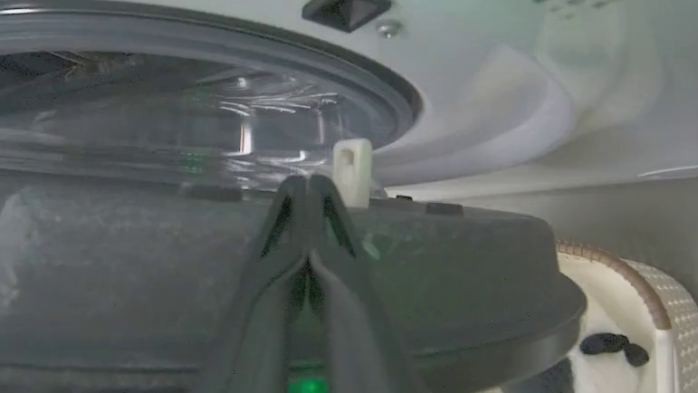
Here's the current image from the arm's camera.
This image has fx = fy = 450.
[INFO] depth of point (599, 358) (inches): 17
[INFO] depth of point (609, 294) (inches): 18
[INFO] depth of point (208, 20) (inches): 5
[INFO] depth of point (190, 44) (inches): 5
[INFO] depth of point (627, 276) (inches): 15
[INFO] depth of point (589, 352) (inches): 17
